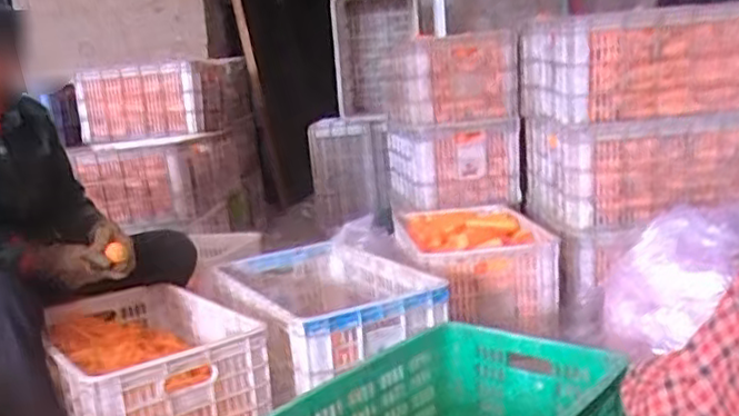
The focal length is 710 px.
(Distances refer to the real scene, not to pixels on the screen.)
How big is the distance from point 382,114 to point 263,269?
1.359 m

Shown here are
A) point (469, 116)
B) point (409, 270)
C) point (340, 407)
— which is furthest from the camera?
point (469, 116)

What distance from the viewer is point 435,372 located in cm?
124.9

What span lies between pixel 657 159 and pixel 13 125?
148.9 centimetres

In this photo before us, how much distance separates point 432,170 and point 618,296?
87.1 centimetres

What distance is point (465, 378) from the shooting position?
1.293 m

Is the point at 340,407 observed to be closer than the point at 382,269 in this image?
Yes

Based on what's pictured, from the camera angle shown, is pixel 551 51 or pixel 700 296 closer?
pixel 700 296

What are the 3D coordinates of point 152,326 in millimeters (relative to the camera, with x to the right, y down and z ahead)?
(-497, 271, 1605)

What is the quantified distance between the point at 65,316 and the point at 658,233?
1217 millimetres

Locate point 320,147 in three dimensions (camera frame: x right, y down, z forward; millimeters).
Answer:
(-198, -244, 2878)

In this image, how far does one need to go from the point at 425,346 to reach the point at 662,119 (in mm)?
925

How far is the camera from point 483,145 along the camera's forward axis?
6.906ft

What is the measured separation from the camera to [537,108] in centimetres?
203.5

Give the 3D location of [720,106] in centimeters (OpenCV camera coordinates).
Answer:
(84.0, -24.3, 175.5)

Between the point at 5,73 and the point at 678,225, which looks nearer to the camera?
the point at 678,225

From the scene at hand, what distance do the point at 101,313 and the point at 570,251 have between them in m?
1.147

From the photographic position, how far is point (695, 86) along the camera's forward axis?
1.742m

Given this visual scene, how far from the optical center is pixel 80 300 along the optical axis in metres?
1.536

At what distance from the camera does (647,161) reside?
69.58 inches

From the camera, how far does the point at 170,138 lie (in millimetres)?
2657

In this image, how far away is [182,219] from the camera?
2406 millimetres

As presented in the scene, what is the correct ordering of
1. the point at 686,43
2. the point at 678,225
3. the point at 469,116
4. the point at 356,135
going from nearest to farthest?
1. the point at 678,225
2. the point at 686,43
3. the point at 469,116
4. the point at 356,135
